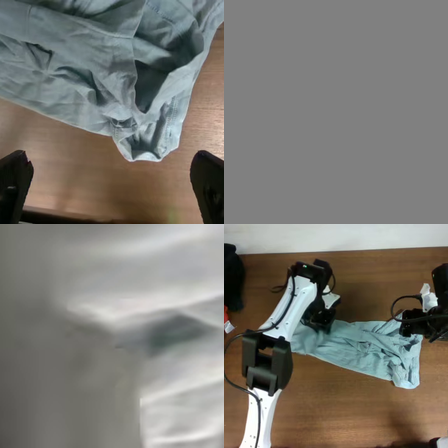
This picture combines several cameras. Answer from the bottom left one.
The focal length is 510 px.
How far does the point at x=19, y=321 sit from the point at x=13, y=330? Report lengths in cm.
~0.4 cm
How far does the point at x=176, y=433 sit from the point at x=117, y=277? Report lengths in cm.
~7.5 cm
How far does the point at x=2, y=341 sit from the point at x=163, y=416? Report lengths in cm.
~9.2 cm
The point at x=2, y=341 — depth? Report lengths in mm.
107 mm from the camera.
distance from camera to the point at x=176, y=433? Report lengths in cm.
Close to 19.3 cm.
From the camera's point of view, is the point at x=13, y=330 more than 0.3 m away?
no
